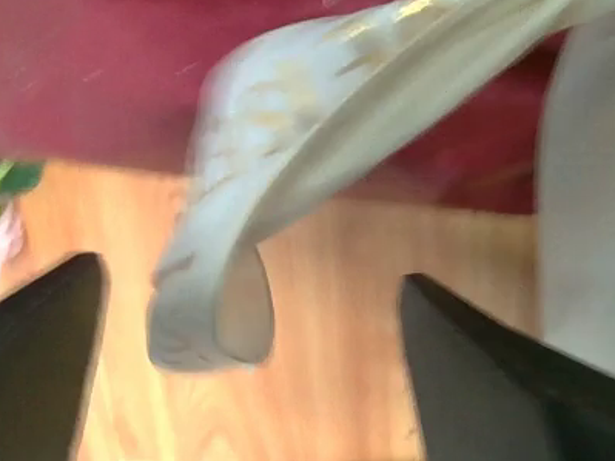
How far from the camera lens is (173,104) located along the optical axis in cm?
12.9

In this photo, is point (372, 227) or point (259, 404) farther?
point (259, 404)

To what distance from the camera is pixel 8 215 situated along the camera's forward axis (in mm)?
290

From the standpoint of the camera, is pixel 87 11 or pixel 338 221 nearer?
pixel 87 11

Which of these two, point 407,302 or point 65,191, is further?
point 65,191

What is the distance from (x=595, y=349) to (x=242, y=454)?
15.5cm

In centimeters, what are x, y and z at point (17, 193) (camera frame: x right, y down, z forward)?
(-12.6, -1.6, 27.7)

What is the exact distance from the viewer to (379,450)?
204 mm

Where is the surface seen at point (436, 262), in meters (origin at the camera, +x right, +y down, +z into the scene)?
(0.030, 0.008, 0.164)

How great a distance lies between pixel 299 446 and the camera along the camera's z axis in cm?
23.0

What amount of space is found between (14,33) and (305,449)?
6.24 inches

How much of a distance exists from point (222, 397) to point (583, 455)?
190 mm

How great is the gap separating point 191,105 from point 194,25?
0.015 metres

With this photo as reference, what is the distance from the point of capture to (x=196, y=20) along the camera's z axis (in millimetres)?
122

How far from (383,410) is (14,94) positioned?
5.21 inches

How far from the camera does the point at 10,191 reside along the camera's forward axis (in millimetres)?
274

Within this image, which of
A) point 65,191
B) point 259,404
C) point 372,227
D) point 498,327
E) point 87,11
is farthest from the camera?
point 65,191

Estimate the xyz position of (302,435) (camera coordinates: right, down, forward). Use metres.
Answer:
(-0.002, 0.068, 0.225)

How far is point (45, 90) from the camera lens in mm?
149

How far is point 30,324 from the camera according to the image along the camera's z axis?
11.1cm

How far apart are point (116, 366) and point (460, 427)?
0.710ft

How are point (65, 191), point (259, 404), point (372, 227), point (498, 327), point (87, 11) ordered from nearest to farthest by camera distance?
point (498, 327) → point (87, 11) → point (372, 227) → point (259, 404) → point (65, 191)

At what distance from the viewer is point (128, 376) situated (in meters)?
0.292
